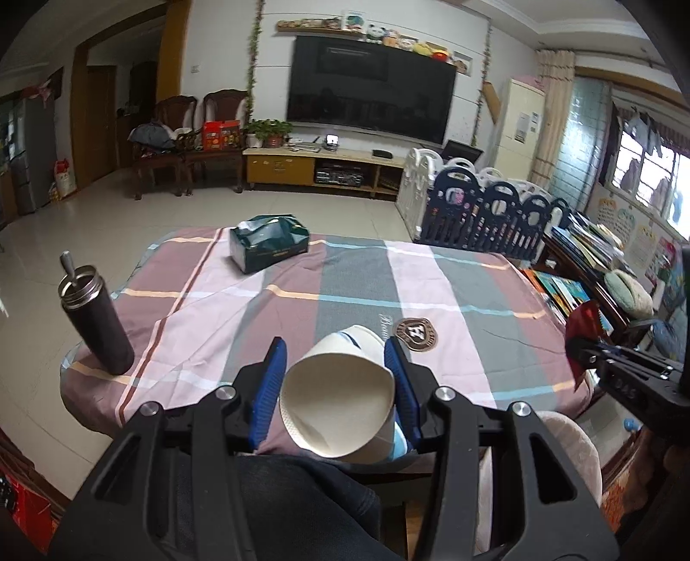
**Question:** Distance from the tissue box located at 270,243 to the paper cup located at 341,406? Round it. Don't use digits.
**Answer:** forty-six centimetres

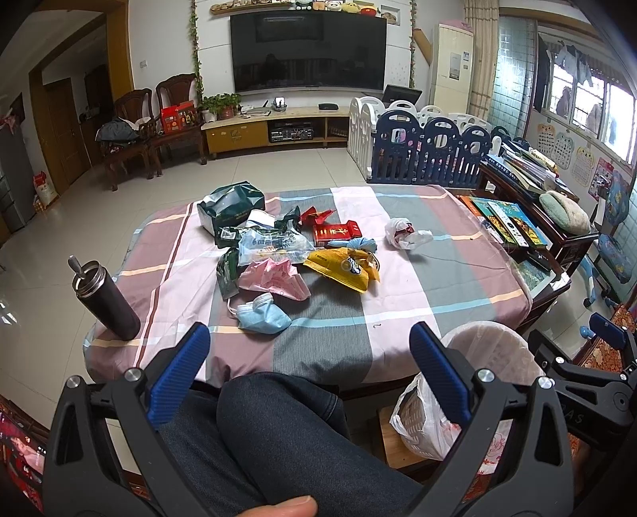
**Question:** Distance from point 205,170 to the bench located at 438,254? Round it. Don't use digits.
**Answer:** two hundred twenty-five centimetres

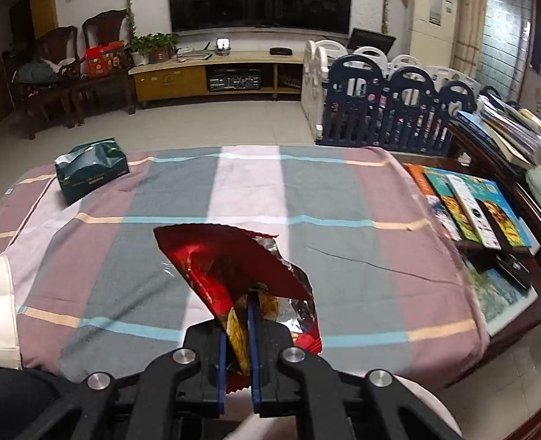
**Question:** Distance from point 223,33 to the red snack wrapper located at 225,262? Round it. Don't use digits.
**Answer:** two hundred seventy-nine centimetres

